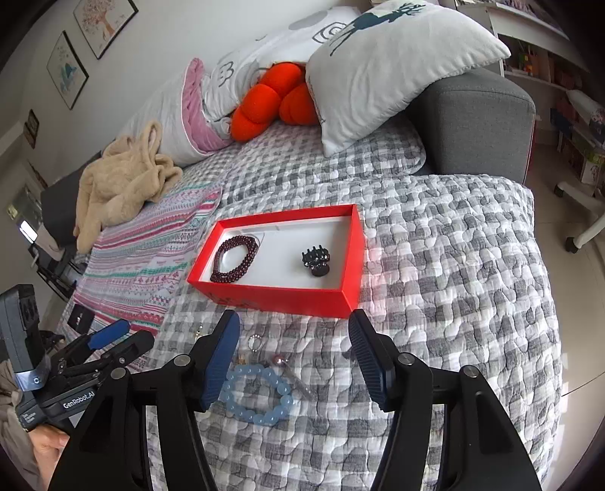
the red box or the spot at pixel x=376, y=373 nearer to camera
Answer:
The spot at pixel x=376, y=373
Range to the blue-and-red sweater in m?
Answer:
I don't see any blue-and-red sweater in this image.
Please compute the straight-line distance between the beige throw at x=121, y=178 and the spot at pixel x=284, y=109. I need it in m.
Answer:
0.818 m
